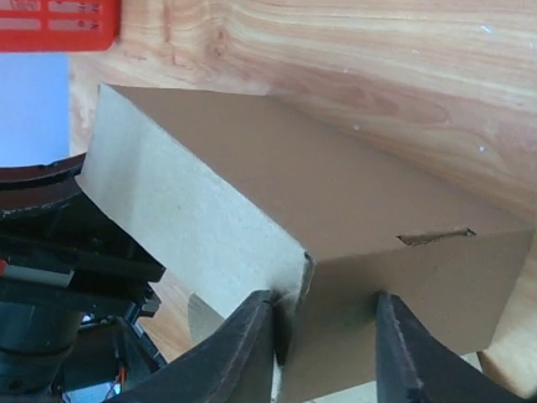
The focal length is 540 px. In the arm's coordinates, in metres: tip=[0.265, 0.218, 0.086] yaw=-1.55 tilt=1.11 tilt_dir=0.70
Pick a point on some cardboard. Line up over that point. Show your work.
Cardboard: pixel (265, 204)
Going straight down, the gripper lands at: (477, 275)
Offset right in the image ≈ -0.010 m
Offset up in the image ≈ 0.028 m
Image right, in the arm's axes = (cos(yaw), sin(yaw)) = (cos(-1.55), sin(-1.55)) = (0.021, -1.000)
Image up, in the arm's axes = (-sin(yaw), cos(yaw)) = (1.000, 0.021)
Move = offset right · image right + offset up · image up = -0.010 · (0.021, -1.000) + 0.028 · (1.000, 0.021) = (0.028, 0.011) m
Target = tip + move = (0.265, 0.218) + (0.028, 0.011) = (0.293, 0.229) m
Distance to move = √(0.028² + 0.011²) = 0.030 m
Lined up already (within 0.02 m)? 0.030 ≥ 0.02, so no
